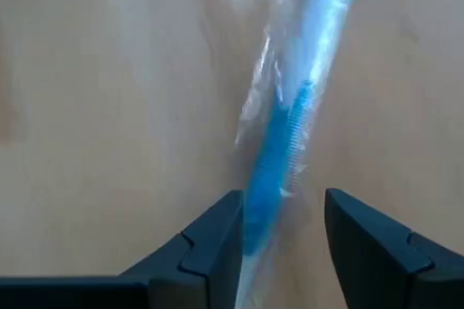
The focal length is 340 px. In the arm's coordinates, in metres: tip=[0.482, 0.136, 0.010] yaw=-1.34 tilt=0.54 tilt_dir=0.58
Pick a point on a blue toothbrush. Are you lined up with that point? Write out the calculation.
Blue toothbrush: at (282, 153)
Where the gripper would land: (293, 199)
Offset right in the image ≈ -0.003 m
Offset up in the image ≈ 0.015 m
Image right, in the arm's axes = (cos(yaw), sin(yaw)) = (cos(-1.34), sin(-1.34)) = (0.229, -0.973)
Image up, in the arm's axes = (-sin(yaw), cos(yaw)) = (0.973, 0.229)
Move = offset right × image right + offset up × image up = -0.003 × (0.229, -0.973) + 0.015 × (0.973, 0.229) = (0.014, 0.006) m
New position = tip + move = (0.482, 0.136) + (0.014, 0.006) = (0.496, 0.142) m
Distance to move = √(0.014² + 0.006²) = 0.015 m
Lined up (within 0.02 m)? 0.015 < 0.02, so yes
